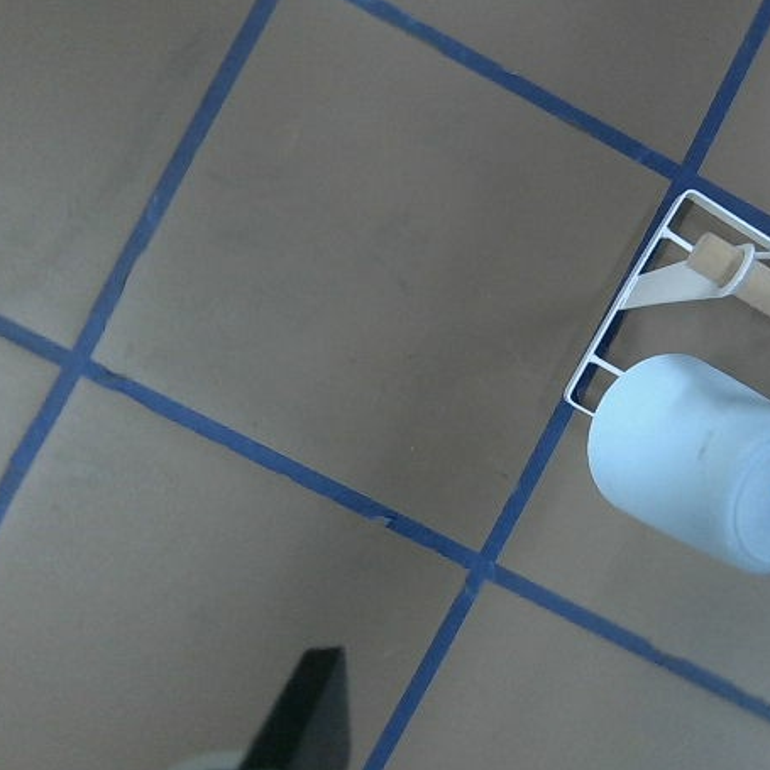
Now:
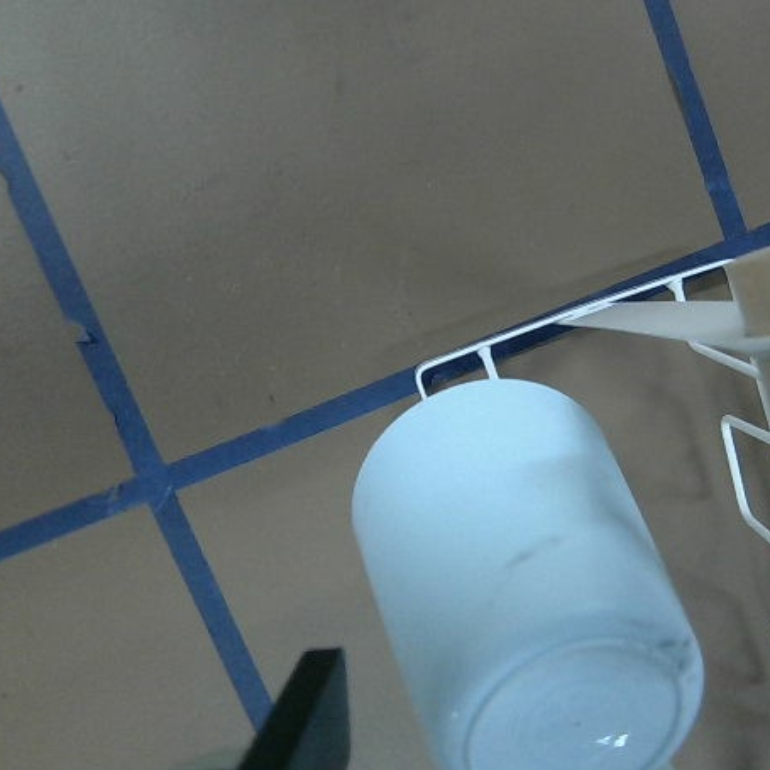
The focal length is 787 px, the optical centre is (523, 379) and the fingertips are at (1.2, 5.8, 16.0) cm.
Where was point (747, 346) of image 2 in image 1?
[724, 291]
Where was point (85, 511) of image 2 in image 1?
[460, 608]
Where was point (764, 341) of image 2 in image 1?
[728, 286]
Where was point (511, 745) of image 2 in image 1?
[762, 531]
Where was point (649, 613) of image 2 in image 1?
out of view
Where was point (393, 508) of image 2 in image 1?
[627, 477]
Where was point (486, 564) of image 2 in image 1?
[689, 466]
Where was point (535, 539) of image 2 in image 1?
[702, 438]
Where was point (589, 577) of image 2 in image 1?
[739, 436]
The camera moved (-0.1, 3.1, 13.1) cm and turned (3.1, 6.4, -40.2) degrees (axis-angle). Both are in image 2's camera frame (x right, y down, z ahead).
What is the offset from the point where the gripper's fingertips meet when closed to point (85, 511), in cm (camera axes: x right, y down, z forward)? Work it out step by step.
Match in image 1: (460, 608)
Lens distortion: small
With the camera's turn undone = (460, 608) rotated by (-3.1, -6.4, 40.2) degrees = (222, 528)
Disparity in x = 222 − 85 = 137 px
Pixels from centre = 222 − 523 = -301 px
Depth = (focal length × move right − pixels from centre × move ahead) ÷ disparity = (787 × (-0.1) − (-301) × 13.1) ÷ 137 = (-78.7 − (-3943.1)) ÷ 137 = 3864.4 ÷ 137 = 28.2 cm
Right of the camera = (x − centre x) × depth ÷ focal length = (85 − 523) × 28.2 ÷ 787 = -15.7 cm
Down from the camera = (y − centre y) × depth ÷ focal length = (511 − 379) × 28.2 ÷ 787 = 4.7 cm
From the fingertips = (right, down, depth) − fingertips = (-15.7, 4.7, 28.2) − (1.2, 5.8, 16.0) = (-16.9, -1.1, 12.2) cm
Between the fingers? no
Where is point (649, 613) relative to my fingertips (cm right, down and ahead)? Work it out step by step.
Match in image 1: out of view, so can't triangulate
Estimated depth ≈ 15.7 cm
Right of the camera = (x − centre x) × depth ÷ focal length = (649 − 523) × 15.7 ÷ 787 = 2.5 cm
Down from the camera = (y − centre y) × depth ÷ focal length = (613 − 379) × 15.7 ÷ 787 = 4.7 cm
From the fingertips = (right, down, depth) − fingertips = (2.5, 4.7, 15.7) − (1.2, 5.8, 16.0) = (1.3, -1.1, -0.3) cm
Between the fingers? maybe
